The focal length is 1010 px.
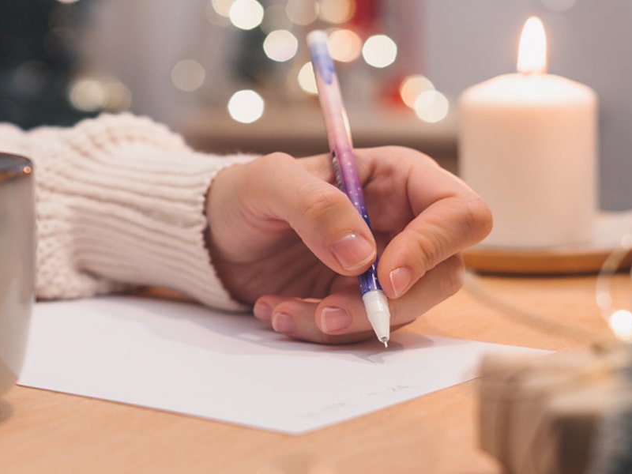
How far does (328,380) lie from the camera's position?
445 mm

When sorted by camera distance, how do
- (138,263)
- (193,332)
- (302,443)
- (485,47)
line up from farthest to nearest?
1. (485,47)
2. (138,263)
3. (193,332)
4. (302,443)

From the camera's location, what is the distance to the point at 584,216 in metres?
0.77

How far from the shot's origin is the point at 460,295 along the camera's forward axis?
66 cm

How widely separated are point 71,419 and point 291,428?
89 millimetres

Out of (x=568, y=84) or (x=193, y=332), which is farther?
(x=568, y=84)

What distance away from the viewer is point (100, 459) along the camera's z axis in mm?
344

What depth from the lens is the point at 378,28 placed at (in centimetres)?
214

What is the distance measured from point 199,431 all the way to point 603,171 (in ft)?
5.60

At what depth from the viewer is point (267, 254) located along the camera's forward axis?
2.07ft

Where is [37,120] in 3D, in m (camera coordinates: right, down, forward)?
(-0.56, -0.23, 2.00)

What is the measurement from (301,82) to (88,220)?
1.51m

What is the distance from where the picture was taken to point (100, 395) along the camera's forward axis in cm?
42

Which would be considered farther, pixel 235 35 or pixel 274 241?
pixel 235 35

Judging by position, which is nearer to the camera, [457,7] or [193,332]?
[193,332]

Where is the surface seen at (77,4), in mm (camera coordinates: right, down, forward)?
(-492, -481, 2061)

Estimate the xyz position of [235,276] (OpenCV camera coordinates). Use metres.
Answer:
(-0.05, 0.02, 0.63)

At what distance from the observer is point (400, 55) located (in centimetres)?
216

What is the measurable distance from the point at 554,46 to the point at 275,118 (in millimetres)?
569

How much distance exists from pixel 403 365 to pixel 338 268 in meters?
0.07

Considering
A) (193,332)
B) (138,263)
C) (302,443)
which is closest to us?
(302,443)

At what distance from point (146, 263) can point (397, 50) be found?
5.15ft

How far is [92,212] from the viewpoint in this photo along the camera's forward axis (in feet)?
2.30
